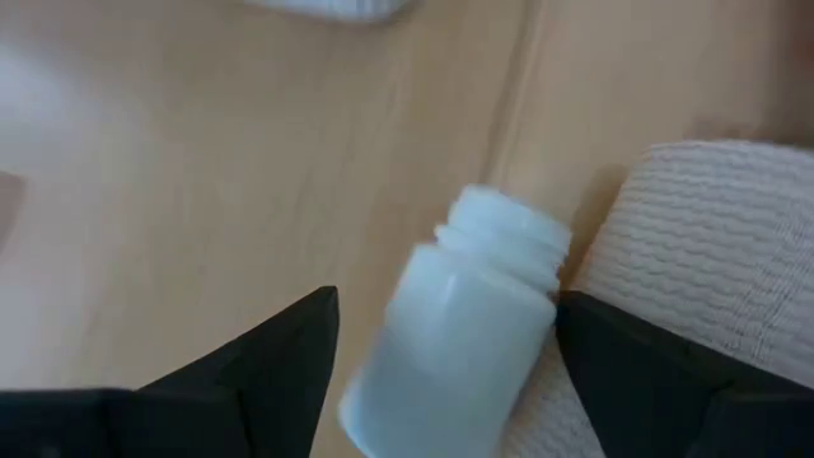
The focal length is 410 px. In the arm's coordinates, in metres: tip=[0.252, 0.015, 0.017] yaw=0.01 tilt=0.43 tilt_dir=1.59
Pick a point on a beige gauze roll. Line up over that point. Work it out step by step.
Beige gauze roll: at (712, 275)
Spot straight below the gripper: (448, 305)
Error right in the image ≈ 0.055 m
Error up in the image ≈ 0.008 m
Image right, in the arm's axes = (cos(yaw), sin(yaw)) = (cos(0.01), sin(0.01)) = (1.000, 0.010)
Image up, in the arm's axes = (-sin(yaw), cos(yaw)) = (-0.010, 1.000)
Move = error right * image right + error up * image up = 0.055 * (1.000, 0.010) + 0.008 * (-0.010, 1.000) = (0.055, 0.009) m
Target = tip + move = (0.252, 0.015) + (0.055, 0.009) = (0.307, 0.024) m
Distance to move = sqrt(0.055^2 + 0.009^2) = 0.056 m
Already lined up (within 0.02 m)? 0.056 >= 0.02, so no
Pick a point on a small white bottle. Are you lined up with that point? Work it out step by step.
Small white bottle: at (454, 337)
Spot straight below the gripper: (448, 305)
Error right in the image ≈ 0.000 m
Error up in the image ≈ -0.006 m
Image right, in the arm's axes = (cos(yaw), sin(yaw)) = (cos(0.01), sin(0.01)) = (1.000, 0.010)
Image up, in the arm's axes = (-sin(yaw), cos(yaw)) = (-0.010, 1.000)
Move = error right * image right + error up * image up = 0.000 * (1.000, 0.010) + (-0.006) * (-0.010, 1.000) = (0.000, -0.006) m
Target = tip + move = (0.252, 0.015) + (0.000, -0.006) = (0.252, 0.009) m
Distance to move = sqrt(0.000^2 + (-0.006)^2) = 0.006 m
Lined up (within 0.02 m)? 0.006 < 0.02, so yes
